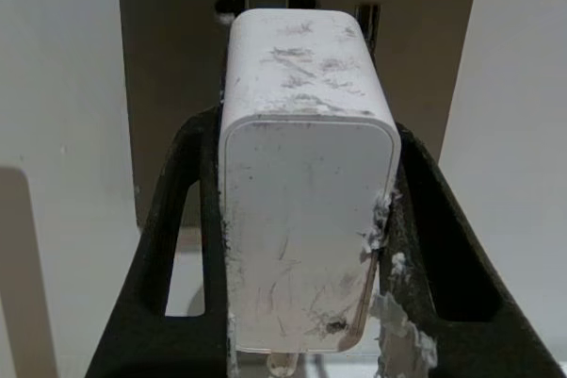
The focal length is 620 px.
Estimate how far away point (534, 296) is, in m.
0.207
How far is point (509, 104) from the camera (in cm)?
16.9
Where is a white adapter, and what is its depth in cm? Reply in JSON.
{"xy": [310, 139], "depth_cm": 10.1}
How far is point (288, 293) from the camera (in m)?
0.118
